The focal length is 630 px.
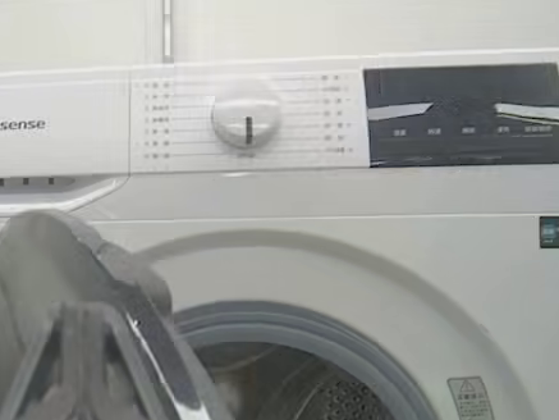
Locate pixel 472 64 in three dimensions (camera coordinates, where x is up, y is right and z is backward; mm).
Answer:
(107, 137, -531)

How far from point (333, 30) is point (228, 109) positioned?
2.098 feet

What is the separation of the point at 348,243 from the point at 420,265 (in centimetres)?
5.4

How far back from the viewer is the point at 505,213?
0.515m

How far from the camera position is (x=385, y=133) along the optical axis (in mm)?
509

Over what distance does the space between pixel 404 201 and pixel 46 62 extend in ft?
2.451

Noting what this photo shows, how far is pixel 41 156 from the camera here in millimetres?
472

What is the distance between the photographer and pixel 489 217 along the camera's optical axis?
1.682 ft

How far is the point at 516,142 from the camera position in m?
0.520

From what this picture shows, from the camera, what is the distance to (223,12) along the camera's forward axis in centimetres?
105.9

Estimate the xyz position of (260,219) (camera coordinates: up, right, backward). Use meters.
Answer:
(-0.008, -0.015, -0.490)

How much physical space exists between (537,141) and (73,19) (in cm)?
77.8

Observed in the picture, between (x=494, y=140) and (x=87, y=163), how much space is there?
301mm

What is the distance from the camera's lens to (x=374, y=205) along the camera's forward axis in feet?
1.646

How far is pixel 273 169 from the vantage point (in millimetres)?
494

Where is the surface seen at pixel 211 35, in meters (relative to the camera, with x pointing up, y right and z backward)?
(0.286, -0.112, -1.057)

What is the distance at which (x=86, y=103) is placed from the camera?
48.4 centimetres

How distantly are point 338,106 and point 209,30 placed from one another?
0.610 metres
